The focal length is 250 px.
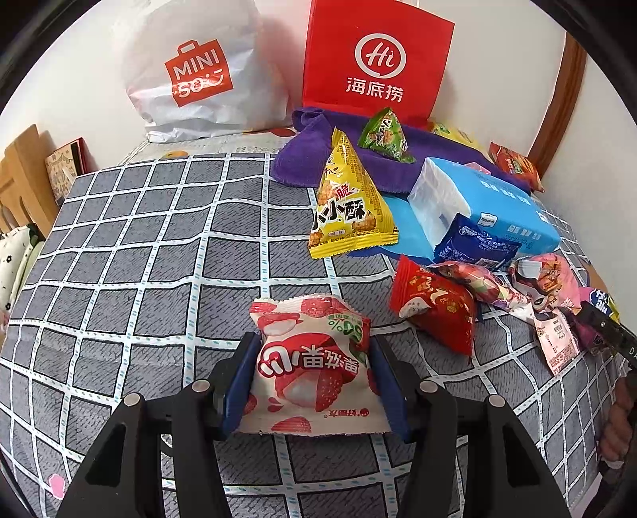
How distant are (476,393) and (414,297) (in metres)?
0.071

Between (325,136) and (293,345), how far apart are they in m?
0.226

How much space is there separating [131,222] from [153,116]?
235 millimetres

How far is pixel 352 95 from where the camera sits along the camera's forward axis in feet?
1.029

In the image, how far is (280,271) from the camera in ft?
0.505

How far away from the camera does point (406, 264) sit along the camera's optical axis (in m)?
0.148

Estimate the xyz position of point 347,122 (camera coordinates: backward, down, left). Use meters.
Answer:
(-0.341, -0.253, -0.054)

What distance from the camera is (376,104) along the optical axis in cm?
32.3

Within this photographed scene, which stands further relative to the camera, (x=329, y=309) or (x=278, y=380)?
(x=329, y=309)

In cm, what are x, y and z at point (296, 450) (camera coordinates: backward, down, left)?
(-8.7, 7.5, 0.8)

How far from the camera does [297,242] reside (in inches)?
6.78

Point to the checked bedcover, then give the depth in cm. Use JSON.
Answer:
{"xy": [139, 259], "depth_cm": 14.4}

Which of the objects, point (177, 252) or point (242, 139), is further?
point (242, 139)

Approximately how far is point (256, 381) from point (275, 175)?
18.8cm

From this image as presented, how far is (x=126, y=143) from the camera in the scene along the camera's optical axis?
39.2 cm

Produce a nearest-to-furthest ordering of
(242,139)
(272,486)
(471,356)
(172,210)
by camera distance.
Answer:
(272,486) → (471,356) → (172,210) → (242,139)

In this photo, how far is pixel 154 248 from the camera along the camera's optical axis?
0.152m

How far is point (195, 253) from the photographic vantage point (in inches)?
5.95
